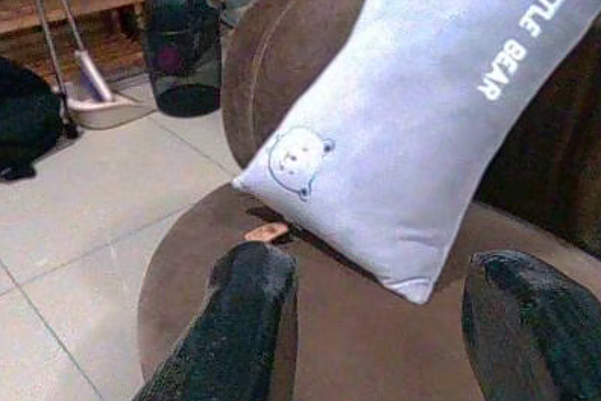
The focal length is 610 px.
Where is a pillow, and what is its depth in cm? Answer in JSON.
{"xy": [478, 3], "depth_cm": 61.5}
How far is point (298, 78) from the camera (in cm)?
76.0
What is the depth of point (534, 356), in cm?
7.3
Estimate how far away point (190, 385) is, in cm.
6.4
